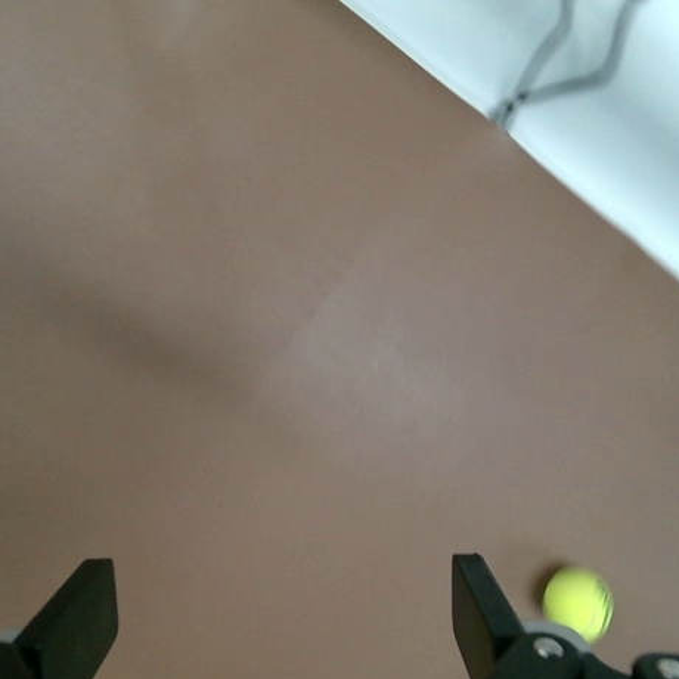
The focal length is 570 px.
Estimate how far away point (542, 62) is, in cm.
53.0
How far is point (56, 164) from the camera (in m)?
0.578
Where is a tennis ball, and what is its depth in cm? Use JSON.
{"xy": [576, 601], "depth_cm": 58.5}
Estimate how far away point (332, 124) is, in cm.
59.4
